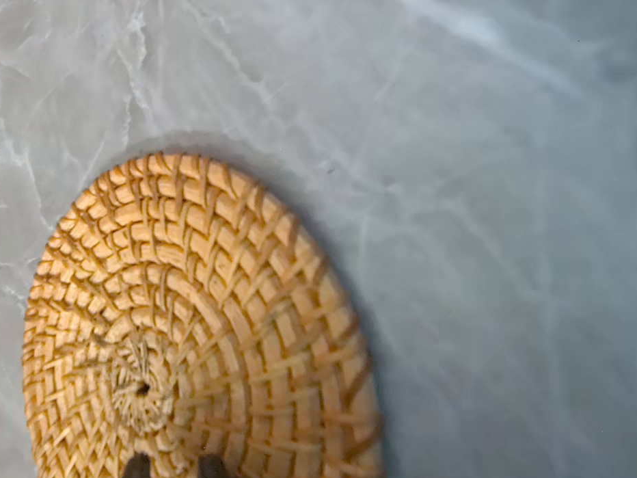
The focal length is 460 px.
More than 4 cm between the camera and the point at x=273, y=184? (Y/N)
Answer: Y
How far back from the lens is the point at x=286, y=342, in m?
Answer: About 0.092 m.
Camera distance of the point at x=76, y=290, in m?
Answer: The camera is 0.117 m from the point at x=76, y=290.
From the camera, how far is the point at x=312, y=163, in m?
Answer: The depth is 0.098 m.
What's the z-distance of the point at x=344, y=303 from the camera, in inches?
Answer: About 3.6 in from the camera.
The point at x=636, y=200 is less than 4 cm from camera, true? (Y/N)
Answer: N
